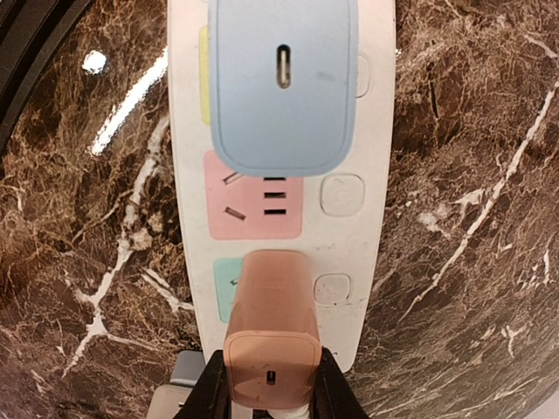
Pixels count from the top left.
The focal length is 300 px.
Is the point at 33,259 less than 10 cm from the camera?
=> No
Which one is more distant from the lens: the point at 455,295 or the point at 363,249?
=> The point at 455,295
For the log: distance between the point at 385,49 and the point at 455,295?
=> 15.7 cm
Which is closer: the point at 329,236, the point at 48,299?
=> The point at 329,236
